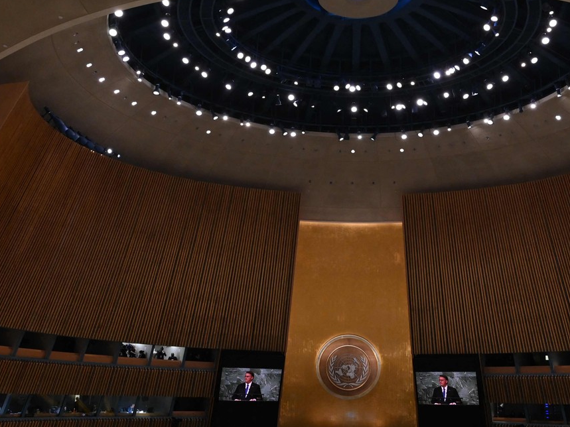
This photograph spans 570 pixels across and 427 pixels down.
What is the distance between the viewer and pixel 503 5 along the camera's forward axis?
15.2m

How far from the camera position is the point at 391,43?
18911mm

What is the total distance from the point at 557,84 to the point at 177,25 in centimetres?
1059

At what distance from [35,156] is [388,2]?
10169mm

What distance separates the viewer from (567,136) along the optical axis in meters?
18.7

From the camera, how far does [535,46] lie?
16.8 m

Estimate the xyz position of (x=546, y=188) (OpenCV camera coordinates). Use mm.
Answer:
(8562, -811, 19615)

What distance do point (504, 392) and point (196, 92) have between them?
46.8 ft

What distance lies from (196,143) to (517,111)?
10.4 metres

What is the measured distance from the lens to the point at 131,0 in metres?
10.1

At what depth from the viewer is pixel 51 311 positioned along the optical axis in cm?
1817

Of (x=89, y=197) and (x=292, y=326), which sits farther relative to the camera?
(x=292, y=326)

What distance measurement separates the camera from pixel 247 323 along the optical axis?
21903mm

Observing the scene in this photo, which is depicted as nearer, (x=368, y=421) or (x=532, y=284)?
(x=532, y=284)

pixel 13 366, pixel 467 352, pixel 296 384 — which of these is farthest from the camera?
pixel 296 384

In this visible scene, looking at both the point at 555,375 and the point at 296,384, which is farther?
the point at 296,384

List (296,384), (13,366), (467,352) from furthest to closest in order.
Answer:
1. (296,384)
2. (467,352)
3. (13,366)

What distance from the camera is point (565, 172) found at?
20.5 m

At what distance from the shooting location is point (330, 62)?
19900mm

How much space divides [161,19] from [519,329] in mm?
14678

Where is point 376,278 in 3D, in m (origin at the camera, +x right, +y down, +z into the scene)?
(3.87, 2.73, 25.62)

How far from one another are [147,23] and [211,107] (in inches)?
141

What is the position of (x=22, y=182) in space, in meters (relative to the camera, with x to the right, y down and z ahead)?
(-6.73, -0.80, 16.51)
